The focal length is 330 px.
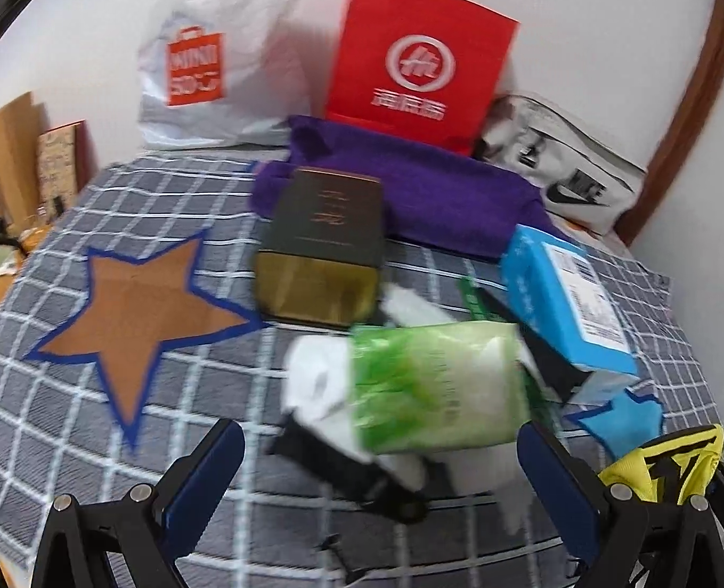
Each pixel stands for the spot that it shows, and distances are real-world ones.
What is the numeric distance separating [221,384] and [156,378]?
0.147ft

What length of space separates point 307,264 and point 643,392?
34.0cm

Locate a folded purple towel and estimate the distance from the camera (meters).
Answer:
[419,194], 0.386 meters

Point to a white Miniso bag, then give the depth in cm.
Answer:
[211, 71], 28.8 cm

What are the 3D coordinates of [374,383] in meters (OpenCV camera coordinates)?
(0.005, 0.038, 0.135)

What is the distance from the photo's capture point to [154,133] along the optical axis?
36.3 centimetres

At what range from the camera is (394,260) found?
0.955 feet

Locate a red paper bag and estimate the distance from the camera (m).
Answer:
(419,60), 0.354 m

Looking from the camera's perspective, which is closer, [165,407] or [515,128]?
[165,407]

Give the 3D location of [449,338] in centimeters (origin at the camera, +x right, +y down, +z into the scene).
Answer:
(3.7, 1.9, 13.6)

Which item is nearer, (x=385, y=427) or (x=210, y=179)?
(x=385, y=427)

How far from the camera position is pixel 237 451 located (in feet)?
0.32

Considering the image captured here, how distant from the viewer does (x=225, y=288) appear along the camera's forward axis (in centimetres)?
23.1

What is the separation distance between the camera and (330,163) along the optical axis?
1.306ft

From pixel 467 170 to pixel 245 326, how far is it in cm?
38.8

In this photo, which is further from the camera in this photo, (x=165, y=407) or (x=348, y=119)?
(x=348, y=119)

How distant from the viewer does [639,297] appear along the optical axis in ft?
1.26

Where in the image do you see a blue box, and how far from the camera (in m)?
[563,295], 0.220 m

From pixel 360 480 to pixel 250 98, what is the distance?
408 millimetres

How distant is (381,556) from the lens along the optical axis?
0.13 meters

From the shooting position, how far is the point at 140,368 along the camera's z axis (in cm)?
17.2

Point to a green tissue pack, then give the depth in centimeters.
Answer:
(435, 385), 13.1 centimeters

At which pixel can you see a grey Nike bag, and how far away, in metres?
(568, 172), 0.426 metres
